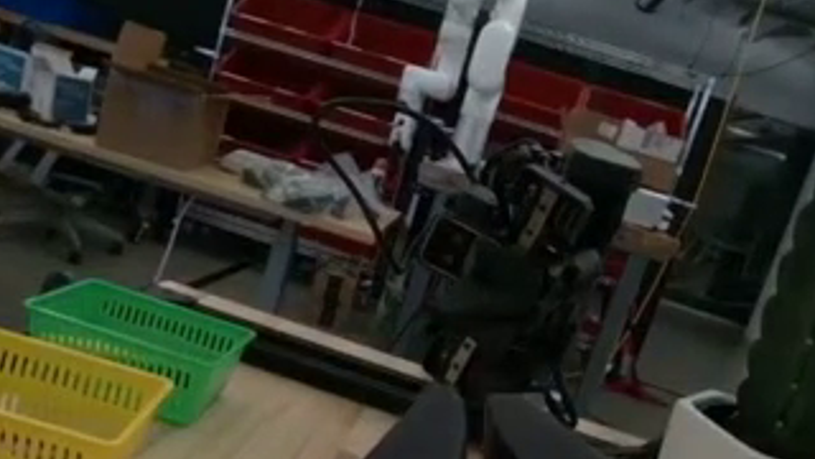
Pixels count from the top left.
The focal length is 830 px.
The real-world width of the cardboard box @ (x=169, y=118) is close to 14 inches.
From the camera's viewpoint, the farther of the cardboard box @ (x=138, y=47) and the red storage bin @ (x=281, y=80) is the red storage bin.
